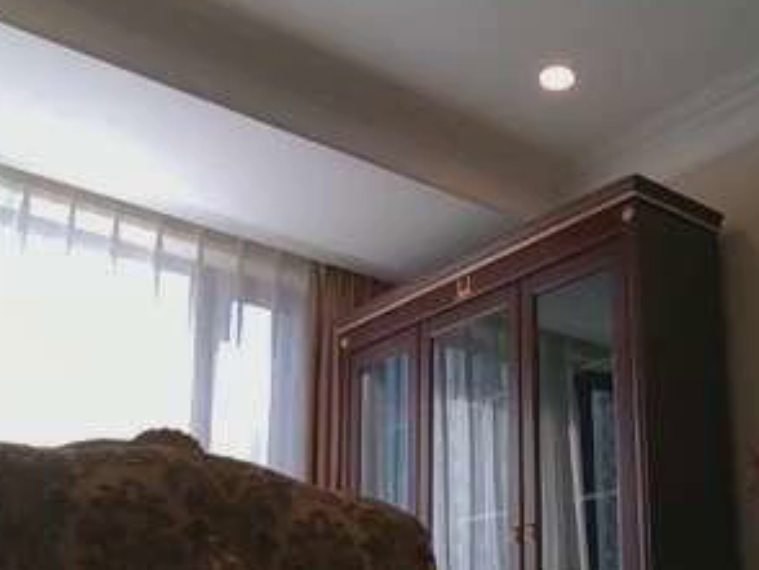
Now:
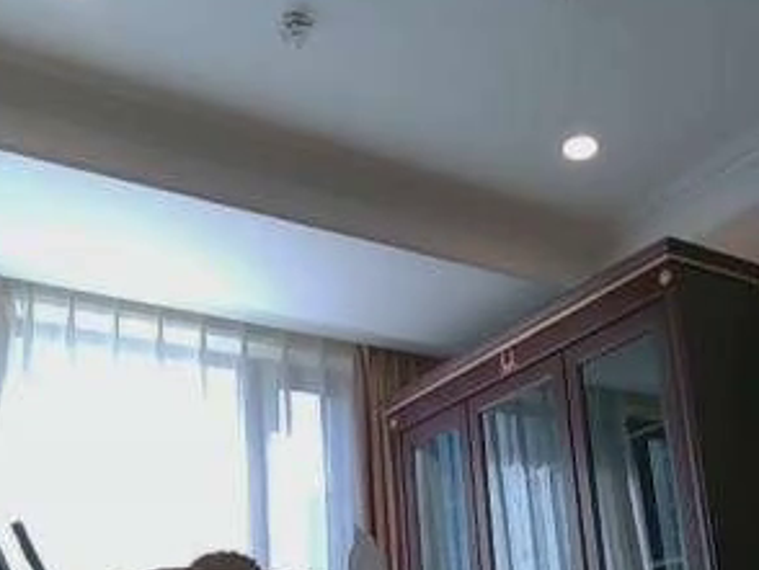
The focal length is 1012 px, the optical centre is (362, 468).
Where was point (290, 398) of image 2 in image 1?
[242, 310]
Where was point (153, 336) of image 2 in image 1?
[109, 232]
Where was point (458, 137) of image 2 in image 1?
[436, 54]
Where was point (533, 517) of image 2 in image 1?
[473, 444]
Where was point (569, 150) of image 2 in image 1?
[546, 80]
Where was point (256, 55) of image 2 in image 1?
out of view
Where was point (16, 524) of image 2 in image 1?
out of view
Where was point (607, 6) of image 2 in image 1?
out of view
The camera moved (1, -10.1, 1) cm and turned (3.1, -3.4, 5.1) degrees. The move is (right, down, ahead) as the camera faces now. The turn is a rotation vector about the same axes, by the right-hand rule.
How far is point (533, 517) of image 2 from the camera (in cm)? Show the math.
In image 1: (473, 444)
Lens distortion: small
Corrected for the turn = (473, 444) rotated by (-3.1, 3.4, -5.1) degrees = (534, 486)
Parallax in y = 486 − 517 = -31 px
Pixels from centre = 486 − 468 = 18 px
Depth = (focal length × move down − pixels from centre × move ahead) ÷ parallax = (1012 × (-10.1) − 18 × 1) ÷ (-31) = (-10221.2 − 18) ÷ (-31) = -10239.2 ÷ (-31) = 330.3 cm
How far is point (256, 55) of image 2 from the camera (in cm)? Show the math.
In image 1: out of view, so can't triangulate
Estimated depth ≈ 268.6 cm
